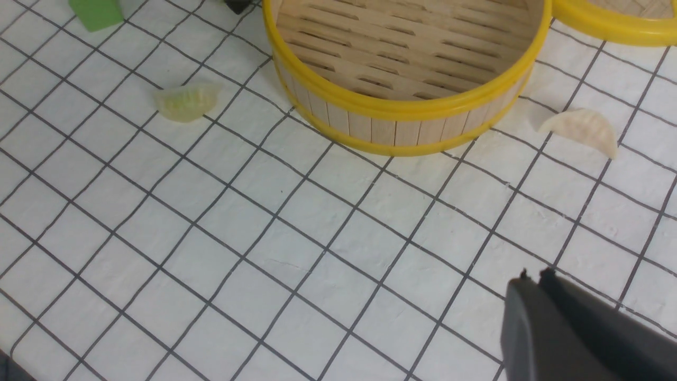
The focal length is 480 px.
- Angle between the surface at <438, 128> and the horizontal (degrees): 88
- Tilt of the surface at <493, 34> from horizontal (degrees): 12
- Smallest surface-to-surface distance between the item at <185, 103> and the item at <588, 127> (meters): 0.270
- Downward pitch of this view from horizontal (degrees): 65
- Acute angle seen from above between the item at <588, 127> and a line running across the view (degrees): 28
